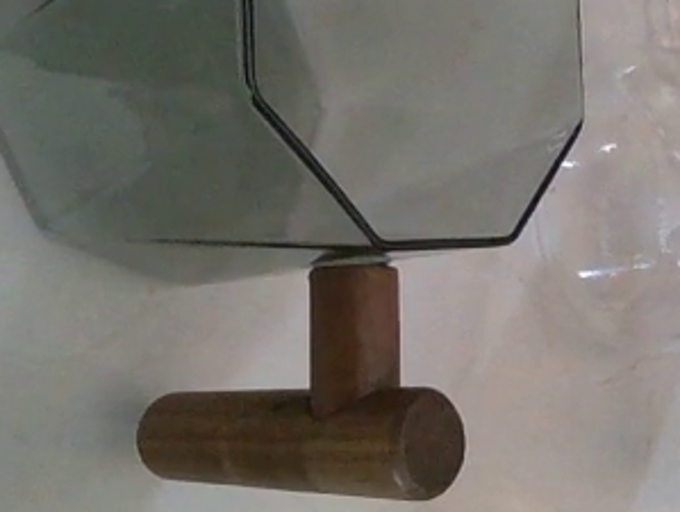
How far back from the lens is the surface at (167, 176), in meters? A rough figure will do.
It's 0.16 meters away.
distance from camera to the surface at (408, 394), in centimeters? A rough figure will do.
15 centimeters from the camera.
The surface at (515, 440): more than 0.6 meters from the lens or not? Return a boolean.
False
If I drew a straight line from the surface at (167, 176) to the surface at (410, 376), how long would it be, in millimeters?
About 135 millimeters.
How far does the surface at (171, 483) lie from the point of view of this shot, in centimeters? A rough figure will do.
Roughly 23 centimeters.
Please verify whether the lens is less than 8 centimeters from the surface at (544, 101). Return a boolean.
False
